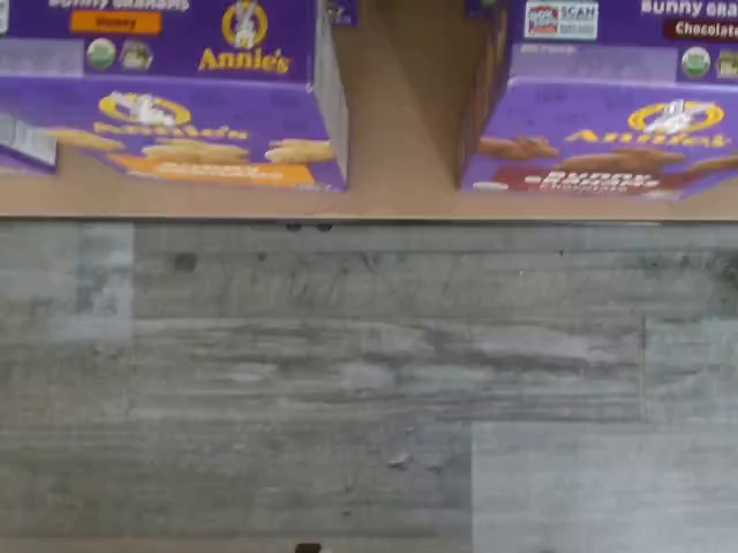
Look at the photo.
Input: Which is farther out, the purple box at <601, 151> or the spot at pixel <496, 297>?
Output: The spot at pixel <496, 297>.
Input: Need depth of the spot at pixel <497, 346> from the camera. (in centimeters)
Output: 50.4 centimeters.
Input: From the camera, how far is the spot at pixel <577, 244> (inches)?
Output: 20.0 inches.
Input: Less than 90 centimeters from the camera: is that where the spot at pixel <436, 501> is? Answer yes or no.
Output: Yes.
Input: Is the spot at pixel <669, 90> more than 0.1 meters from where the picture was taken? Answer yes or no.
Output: Yes.
